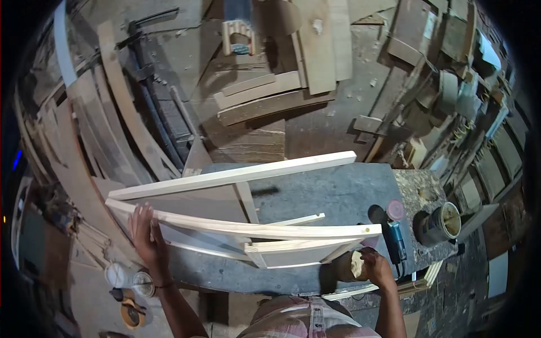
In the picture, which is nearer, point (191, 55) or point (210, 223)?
point (210, 223)

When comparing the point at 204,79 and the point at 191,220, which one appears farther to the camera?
the point at 204,79

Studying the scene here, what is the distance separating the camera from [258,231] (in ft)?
0.989

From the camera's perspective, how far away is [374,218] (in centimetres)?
66.5

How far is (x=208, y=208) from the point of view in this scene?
0.659m

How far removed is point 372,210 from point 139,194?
2.895 ft

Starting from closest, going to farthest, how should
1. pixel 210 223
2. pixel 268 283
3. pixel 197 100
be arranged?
pixel 210 223, pixel 268 283, pixel 197 100

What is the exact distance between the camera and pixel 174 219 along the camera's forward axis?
30.5 centimetres

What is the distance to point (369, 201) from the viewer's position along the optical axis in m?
0.724

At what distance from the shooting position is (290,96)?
0.706 m

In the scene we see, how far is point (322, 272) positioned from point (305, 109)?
0.756 metres

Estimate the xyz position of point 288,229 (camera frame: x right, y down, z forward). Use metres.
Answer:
(0.032, 0.102, 0.300)

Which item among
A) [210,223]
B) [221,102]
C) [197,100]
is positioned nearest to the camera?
[210,223]

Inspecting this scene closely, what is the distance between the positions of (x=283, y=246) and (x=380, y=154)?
1.360 m

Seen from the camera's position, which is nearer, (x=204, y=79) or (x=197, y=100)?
(x=204, y=79)

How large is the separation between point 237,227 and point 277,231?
0.237ft

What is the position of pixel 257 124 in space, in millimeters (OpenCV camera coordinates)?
(-70, -258, 939)

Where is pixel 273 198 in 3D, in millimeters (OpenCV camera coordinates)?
(16, 118, 774)

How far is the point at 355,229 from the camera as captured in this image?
290 mm

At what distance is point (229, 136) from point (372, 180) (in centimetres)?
86.4

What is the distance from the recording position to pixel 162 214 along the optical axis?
1.012 feet

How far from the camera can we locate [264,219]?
2.372 feet

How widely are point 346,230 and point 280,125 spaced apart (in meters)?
0.744
